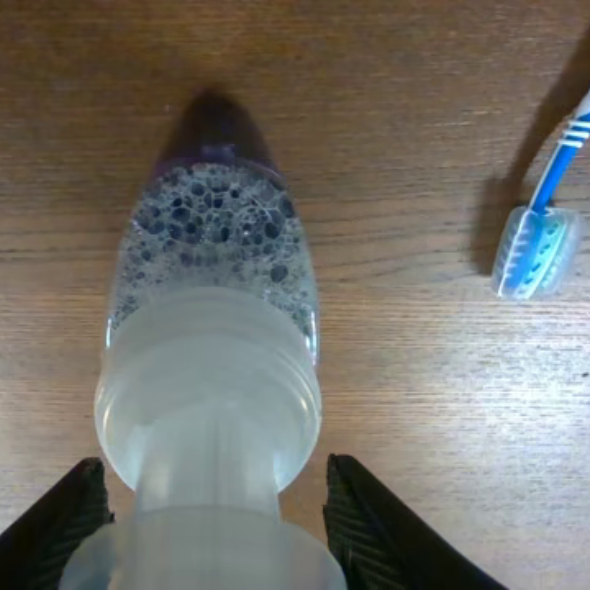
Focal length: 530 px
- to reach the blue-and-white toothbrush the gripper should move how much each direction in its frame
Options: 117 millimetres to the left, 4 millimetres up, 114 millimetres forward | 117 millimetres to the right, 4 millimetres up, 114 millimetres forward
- 117 millimetres to the right, 4 millimetres up, 114 millimetres forward
